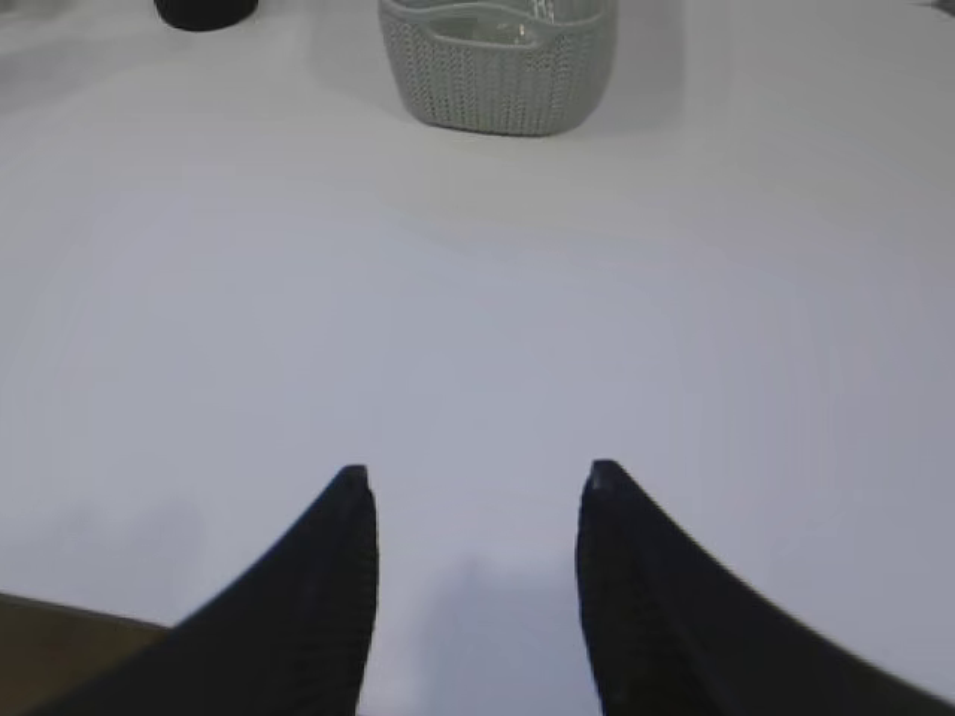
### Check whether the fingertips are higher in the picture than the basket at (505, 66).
no

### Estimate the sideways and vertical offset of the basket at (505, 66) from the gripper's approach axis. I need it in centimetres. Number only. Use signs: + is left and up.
(-2.6, 3.4)

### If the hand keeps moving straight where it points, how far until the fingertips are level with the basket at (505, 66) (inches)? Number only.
14.6

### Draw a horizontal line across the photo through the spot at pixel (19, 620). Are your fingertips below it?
no

